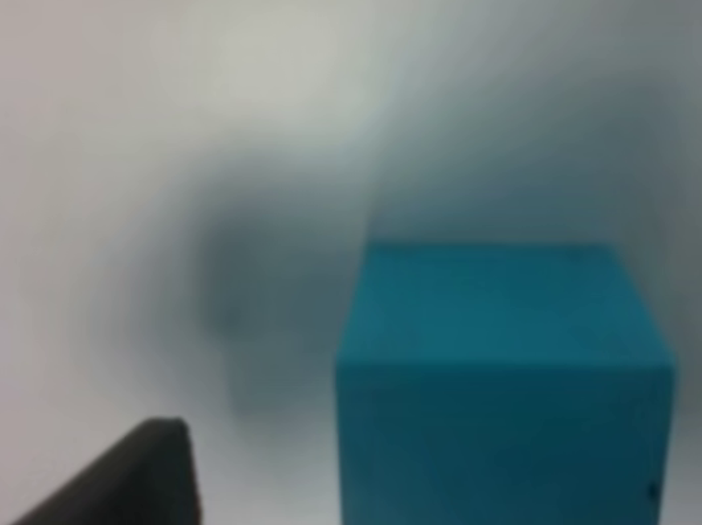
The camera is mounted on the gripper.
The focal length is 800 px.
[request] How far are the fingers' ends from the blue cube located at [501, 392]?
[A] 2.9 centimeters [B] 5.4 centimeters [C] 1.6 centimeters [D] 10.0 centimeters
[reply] A
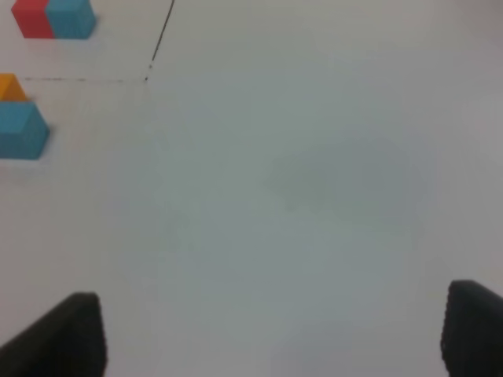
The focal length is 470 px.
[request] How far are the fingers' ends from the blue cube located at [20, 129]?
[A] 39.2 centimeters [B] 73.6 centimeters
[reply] A
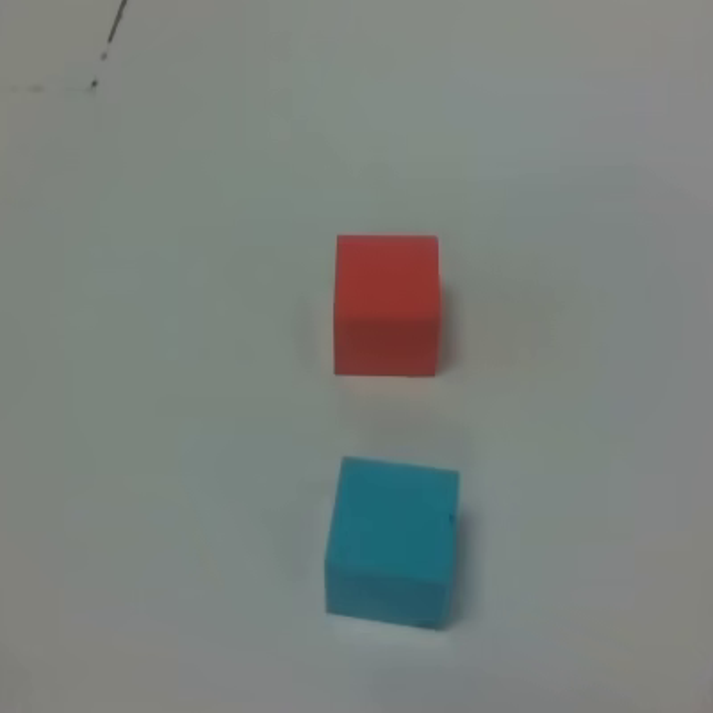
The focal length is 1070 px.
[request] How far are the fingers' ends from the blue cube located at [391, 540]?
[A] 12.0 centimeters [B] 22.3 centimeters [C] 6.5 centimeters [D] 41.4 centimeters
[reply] B
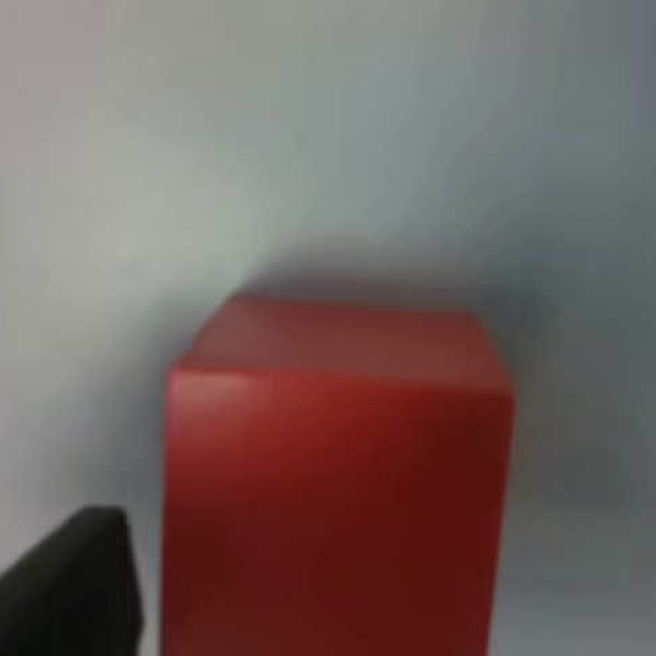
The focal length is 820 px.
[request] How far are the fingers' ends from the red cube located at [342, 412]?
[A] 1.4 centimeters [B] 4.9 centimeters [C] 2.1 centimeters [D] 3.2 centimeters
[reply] D
